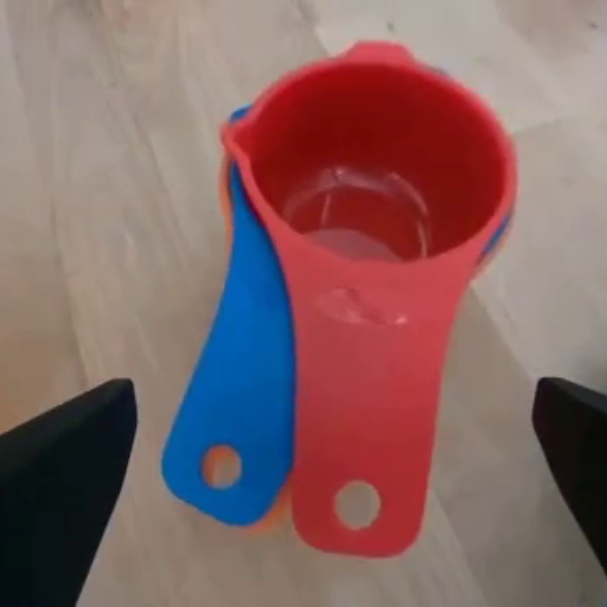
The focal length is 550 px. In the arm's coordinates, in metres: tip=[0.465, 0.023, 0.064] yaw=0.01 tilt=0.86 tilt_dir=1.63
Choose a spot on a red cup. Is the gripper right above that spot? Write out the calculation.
Red cup: pixel (370, 149)
Spot straight below the gripper: (331, 416)
Offset right in the picture ≈ 0.017 m
Offset up in the picture ≈ 0.092 m
Picture right, in the arm's axes = (cos(yaw), sin(yaw)) = (cos(0.01), sin(0.01)) = (1.000, 0.010)
Picture up, in the arm's axes = (-sin(yaw), cos(yaw)) = (-0.010, 1.000)
Move = offset right × picture right + offset up × picture up = 0.017 × (1.000, 0.010) + 0.092 × (-0.010, 1.000) = (0.016, 0.092) m
Goal = tip + move = (0.465, 0.023) + (0.016, 0.092) = (0.481, 0.115) m
Distance to move = √(0.016² + 0.092²) = 0.093 m
Lined up (within 0.02 m)? 0.093 ≥ 0.02, so no
